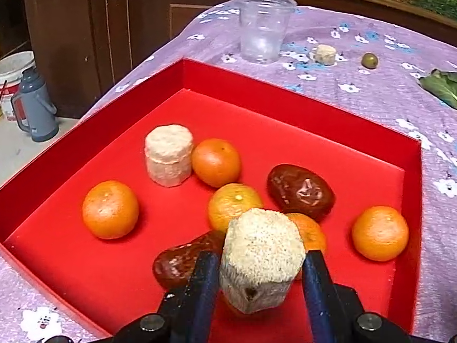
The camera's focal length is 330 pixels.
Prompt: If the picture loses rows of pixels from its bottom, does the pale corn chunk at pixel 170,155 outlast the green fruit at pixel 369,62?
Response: no

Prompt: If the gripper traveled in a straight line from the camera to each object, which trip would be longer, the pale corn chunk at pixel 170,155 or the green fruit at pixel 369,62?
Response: the green fruit

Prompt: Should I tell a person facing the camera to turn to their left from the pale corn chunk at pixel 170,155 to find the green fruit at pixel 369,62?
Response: yes

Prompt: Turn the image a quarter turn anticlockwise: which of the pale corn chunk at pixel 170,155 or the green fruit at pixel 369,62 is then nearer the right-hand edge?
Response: the pale corn chunk

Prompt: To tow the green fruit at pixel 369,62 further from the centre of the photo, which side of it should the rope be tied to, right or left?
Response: right

